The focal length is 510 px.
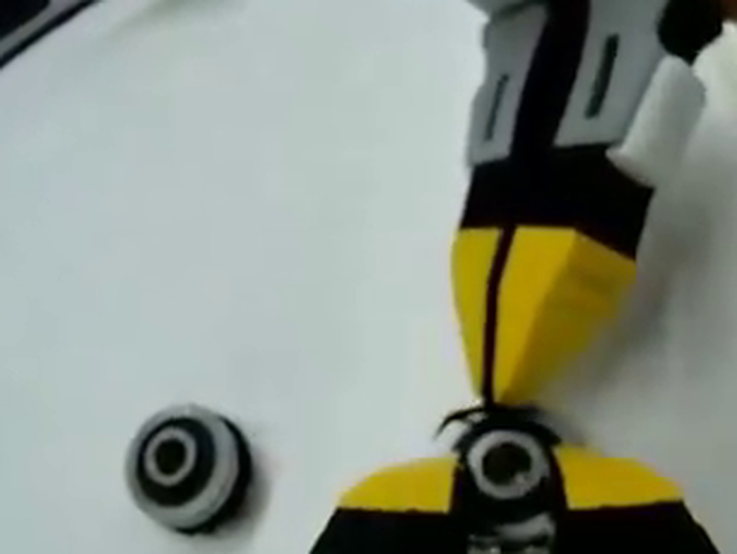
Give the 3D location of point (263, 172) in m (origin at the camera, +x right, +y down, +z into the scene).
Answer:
(-0.059, -0.055, 0.274)

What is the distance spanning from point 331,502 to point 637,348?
111 mm

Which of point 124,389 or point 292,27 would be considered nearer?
point 124,389

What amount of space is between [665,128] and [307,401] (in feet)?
0.455

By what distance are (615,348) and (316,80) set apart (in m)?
0.272

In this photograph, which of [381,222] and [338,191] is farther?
[338,191]

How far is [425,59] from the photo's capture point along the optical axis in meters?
0.331

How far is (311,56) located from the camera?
14.76 inches

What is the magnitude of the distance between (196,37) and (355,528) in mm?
550

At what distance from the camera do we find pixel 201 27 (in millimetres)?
524

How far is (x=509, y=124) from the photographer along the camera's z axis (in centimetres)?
14.4

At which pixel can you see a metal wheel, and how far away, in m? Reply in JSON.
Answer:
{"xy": [506, 466], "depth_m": 0.129}

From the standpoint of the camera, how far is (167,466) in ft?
0.478

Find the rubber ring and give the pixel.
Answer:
[490,417]

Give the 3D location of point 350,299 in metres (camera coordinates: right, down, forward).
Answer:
(-0.007, 0.009, 0.199)

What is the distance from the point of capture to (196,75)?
410 millimetres

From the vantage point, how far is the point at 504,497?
11.9 centimetres

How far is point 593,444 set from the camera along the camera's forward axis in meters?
0.137

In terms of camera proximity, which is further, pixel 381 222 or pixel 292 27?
pixel 292 27
